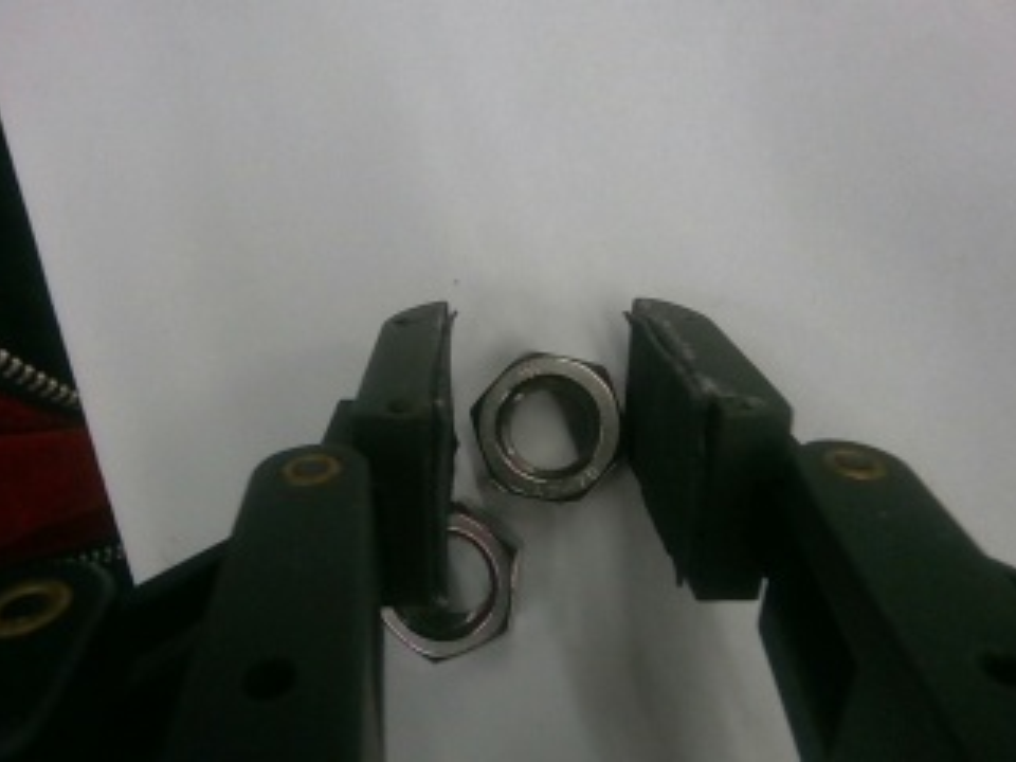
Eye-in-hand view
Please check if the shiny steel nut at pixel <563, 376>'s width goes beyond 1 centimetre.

yep

